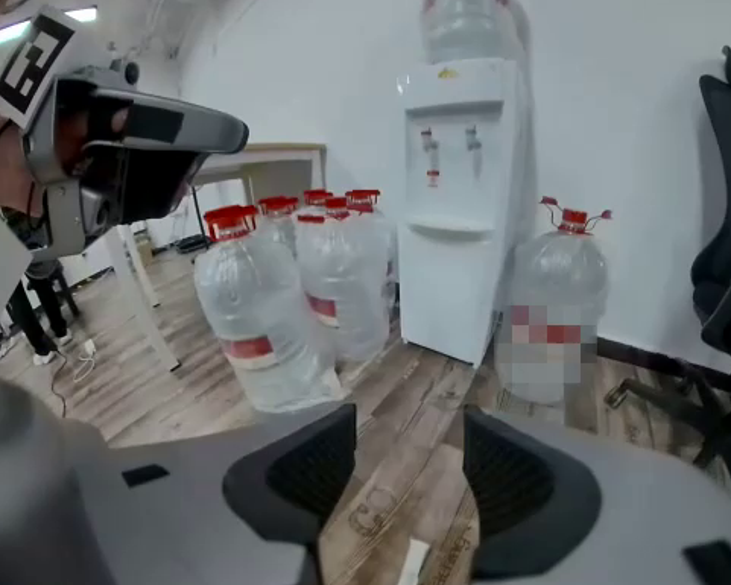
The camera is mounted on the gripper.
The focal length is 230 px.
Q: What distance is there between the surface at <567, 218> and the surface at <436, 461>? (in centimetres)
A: Somewhere around 65.1 centimetres.
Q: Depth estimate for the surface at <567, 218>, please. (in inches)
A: It's 15.7 inches away.
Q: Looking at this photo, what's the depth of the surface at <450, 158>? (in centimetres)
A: Estimated at 47.7 centimetres.
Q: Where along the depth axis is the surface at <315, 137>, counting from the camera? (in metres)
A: Maybe 1.053 metres.
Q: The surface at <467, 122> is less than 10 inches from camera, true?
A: no
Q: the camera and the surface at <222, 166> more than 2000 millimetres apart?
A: no
